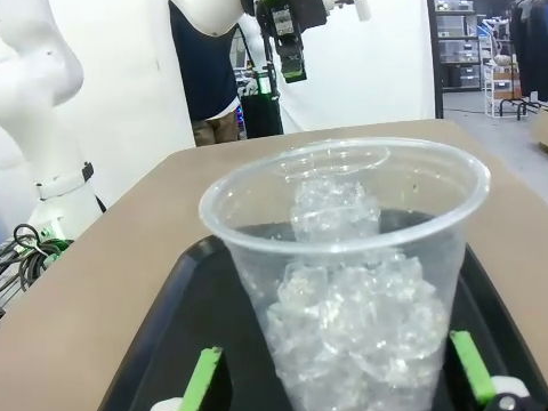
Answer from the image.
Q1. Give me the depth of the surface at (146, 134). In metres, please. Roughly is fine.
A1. 1.81 metres

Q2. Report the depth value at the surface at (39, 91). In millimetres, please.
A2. 622 millimetres

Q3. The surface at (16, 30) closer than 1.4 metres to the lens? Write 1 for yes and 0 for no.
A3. 1

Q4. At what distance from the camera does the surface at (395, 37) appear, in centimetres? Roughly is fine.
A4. 207 centimetres

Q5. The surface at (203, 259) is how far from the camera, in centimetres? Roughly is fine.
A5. 39 centimetres

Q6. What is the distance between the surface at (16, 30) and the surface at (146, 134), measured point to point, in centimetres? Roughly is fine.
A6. 122 centimetres

